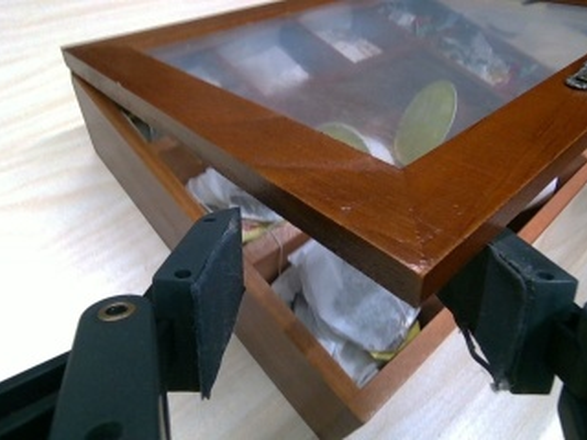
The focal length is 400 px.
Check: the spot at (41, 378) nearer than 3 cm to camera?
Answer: no
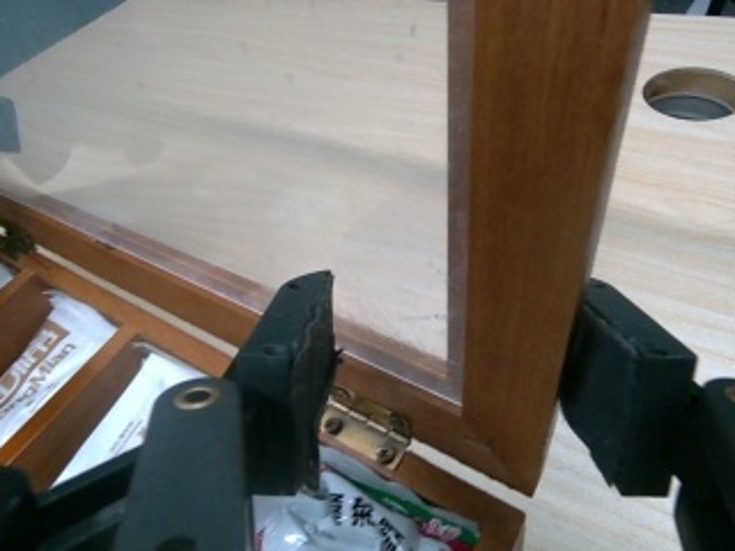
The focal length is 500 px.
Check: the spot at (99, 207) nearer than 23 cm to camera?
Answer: yes
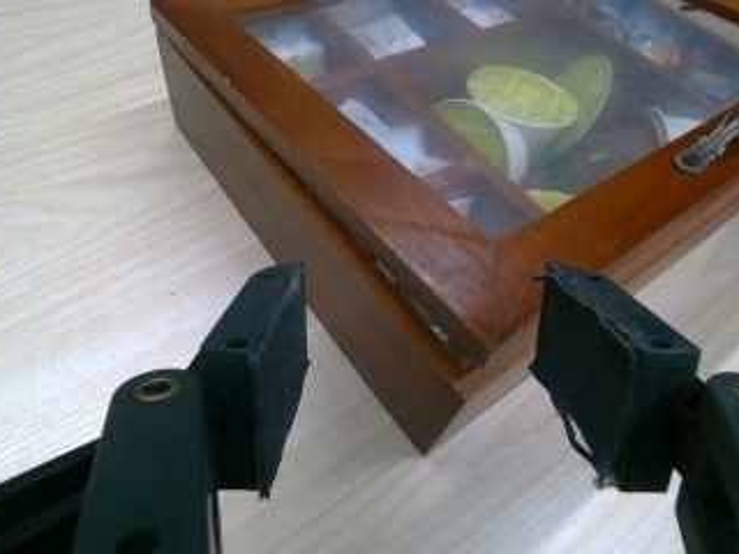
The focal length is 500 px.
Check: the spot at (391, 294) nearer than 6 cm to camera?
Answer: no
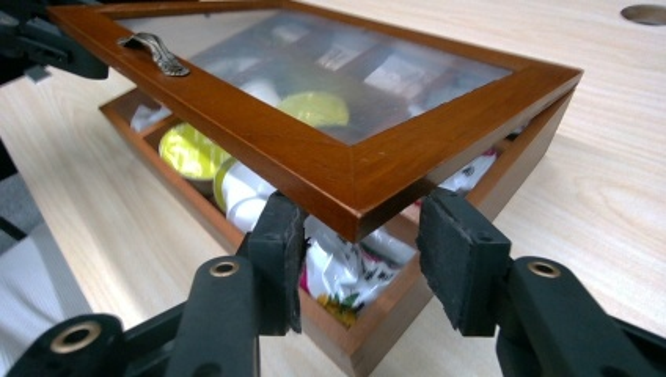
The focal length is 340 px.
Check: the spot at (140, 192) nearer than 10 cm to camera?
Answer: no
